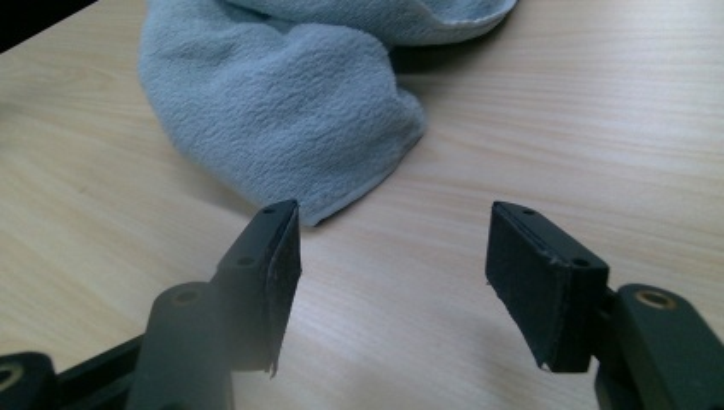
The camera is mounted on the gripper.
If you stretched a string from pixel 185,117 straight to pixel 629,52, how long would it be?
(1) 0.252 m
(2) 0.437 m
1
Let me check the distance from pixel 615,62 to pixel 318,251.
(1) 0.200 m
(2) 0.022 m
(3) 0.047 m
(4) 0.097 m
1
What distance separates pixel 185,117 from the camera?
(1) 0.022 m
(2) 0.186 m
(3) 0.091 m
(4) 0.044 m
2
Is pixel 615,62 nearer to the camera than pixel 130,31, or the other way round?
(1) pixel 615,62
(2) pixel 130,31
1
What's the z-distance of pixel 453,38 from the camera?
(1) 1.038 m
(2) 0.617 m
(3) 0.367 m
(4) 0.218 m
4
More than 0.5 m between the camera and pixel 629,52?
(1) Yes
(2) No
2
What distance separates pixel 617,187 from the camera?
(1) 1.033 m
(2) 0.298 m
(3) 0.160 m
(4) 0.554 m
3
